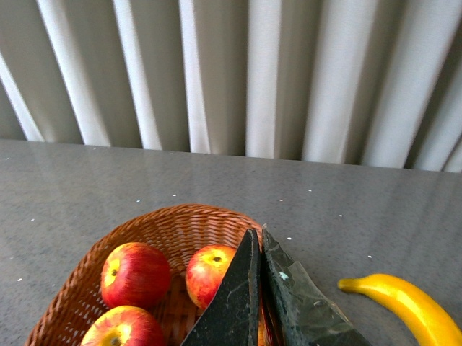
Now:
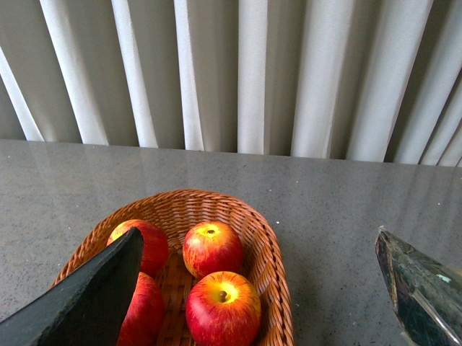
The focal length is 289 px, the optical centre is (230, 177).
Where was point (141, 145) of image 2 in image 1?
[145, 147]
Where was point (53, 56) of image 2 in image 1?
[51, 53]
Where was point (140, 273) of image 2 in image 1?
[137, 310]
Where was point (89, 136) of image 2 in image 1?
[91, 137]
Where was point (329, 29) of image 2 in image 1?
[349, 25]
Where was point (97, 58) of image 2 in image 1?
[97, 56]
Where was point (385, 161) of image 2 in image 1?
[405, 168]
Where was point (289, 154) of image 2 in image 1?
[300, 158]
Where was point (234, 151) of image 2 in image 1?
[243, 154]
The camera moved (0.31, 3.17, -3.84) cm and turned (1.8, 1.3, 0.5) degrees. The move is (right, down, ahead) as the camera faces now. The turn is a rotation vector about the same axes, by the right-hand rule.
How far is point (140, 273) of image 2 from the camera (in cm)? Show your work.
Match in image 1: (137, 310)
Lens distortion: small
Without the rotation = (137, 310) rotated by (-1.8, -1.3, -0.5) degrees = (129, 323)
Parallax in y = 323 - 273 = 50 px
Pixels from centre = 323 - 177 = 146 px
Depth = (focal length * move down - pixels from centre * move ahead) / parallax = (289 * 3.17 - 146 * (-3.84)) / 50 = (916.13 - (-560.64)) / 50 = 1476.77 / 50 = 29.5 cm
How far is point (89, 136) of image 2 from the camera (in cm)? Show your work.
Match in image 1: (91, 137)
Lens distortion: small
Without the rotation = (91, 137) rotated by (-1.8, -1.3, -0.5) degrees = (83, 147)
Parallax in y = 147 - 136 = 11 px
Pixels from centre = 147 - 177 = -30 px
Depth = (focal length * move down - pixels from centre * move ahead) / parallax = (289 * 3.17 - (-30) * (-3.84)) / 11 = (916.13 - 115.2) / 11 = 800.93 / 11 = 72.8 cm
